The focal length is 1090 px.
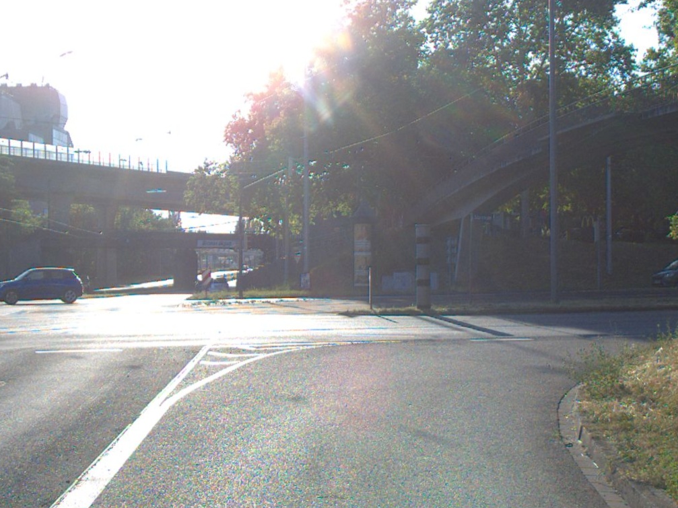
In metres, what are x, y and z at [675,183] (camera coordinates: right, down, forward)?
(24.00, -4.80, 78.03)

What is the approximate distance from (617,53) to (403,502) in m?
71.2

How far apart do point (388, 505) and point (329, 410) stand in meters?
4.53

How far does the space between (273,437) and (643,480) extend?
11.4 feet

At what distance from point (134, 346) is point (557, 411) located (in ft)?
33.6

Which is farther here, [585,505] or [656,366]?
[656,366]

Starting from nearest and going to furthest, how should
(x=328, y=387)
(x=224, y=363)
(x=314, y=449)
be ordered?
(x=314, y=449)
(x=328, y=387)
(x=224, y=363)

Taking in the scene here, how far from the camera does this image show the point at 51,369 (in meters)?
15.9

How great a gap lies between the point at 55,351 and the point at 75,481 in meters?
11.6

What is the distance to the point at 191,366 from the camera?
1627 cm

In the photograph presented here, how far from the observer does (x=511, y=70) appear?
73888mm

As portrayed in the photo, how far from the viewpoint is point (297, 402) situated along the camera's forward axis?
12.1m

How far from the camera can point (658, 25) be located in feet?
43.0

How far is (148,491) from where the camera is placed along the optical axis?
24.0ft

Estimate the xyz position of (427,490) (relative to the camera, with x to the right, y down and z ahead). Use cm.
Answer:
(61, 156, 750)

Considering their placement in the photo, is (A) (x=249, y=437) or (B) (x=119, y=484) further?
(A) (x=249, y=437)

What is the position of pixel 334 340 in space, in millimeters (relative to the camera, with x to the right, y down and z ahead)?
(-99, 1631, 21447)

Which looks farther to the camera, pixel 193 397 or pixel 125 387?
pixel 125 387

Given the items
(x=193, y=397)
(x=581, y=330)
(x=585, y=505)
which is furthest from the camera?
(x=581, y=330)

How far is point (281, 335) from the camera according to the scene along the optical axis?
22.9m

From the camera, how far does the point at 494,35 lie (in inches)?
2926

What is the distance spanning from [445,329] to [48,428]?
52.0 ft

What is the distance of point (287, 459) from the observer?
858 centimetres
